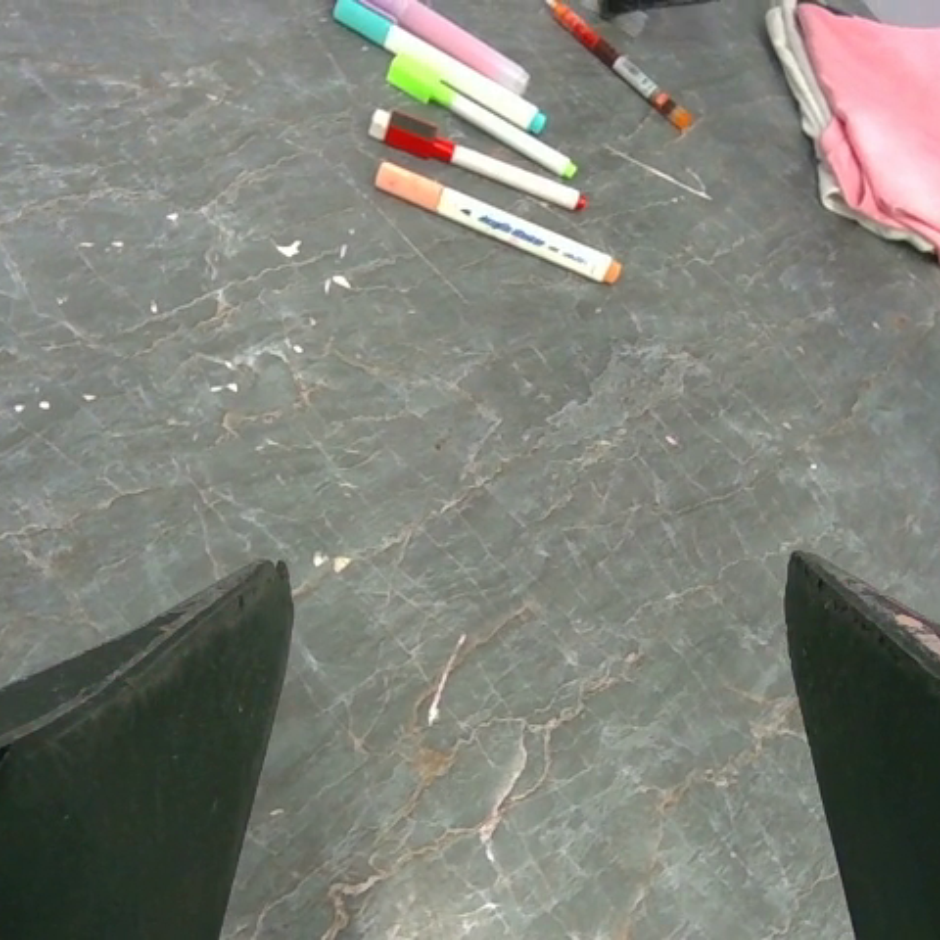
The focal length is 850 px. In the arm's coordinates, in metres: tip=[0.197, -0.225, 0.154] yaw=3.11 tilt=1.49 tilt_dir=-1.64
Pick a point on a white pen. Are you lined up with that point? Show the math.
White pen: at (398, 181)
Where the gripper would land if lowered straight down: (359, 779)
Gap right in the picture ~ -0.017 m, after correcting for the viewing angle (in raw pixels, the point is right of the landing spot)
Gap up in the picture ~ 0.260 m
Picture right, in the arm's axes = (cos(yaw), sin(yaw)) = (cos(3.11), sin(3.11)) = (-1.000, 0.032)
Picture up, in the arm's axes = (-sin(yaw), cos(yaw)) = (-0.032, -1.000)
Move = gap right * picture right + gap up * picture up = -0.017 * (-1.000, 0.032) + 0.260 * (-0.032, -1.000) = (0.009, -0.261) m
New position = tip + move = (0.197, -0.225) + (0.009, -0.261) = (0.206, -0.486) m
Distance to move = sqrt(0.009**2 + (-0.261)**2) = 0.261 m
Lined up (within 0.02 m)? 0.261 >= 0.02, so no
